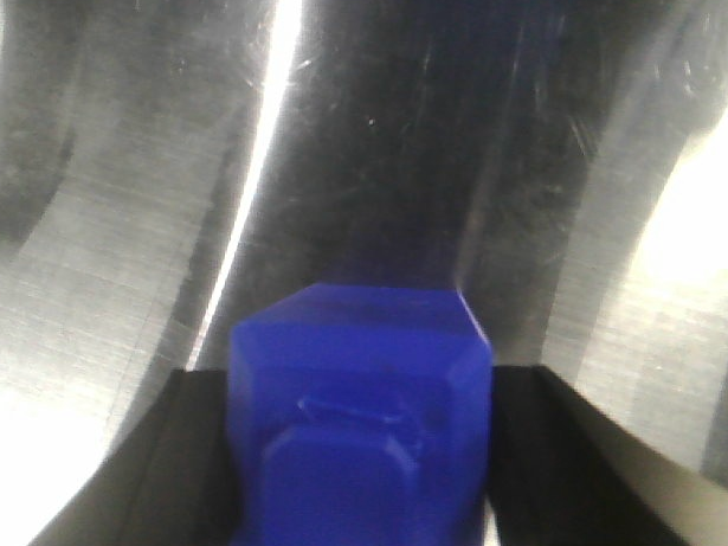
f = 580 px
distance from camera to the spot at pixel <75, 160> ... 16 centimetres
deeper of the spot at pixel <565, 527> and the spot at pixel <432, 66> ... the spot at pixel <432, 66>
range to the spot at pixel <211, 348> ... 16 centimetres
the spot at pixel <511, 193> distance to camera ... 15 centimetres
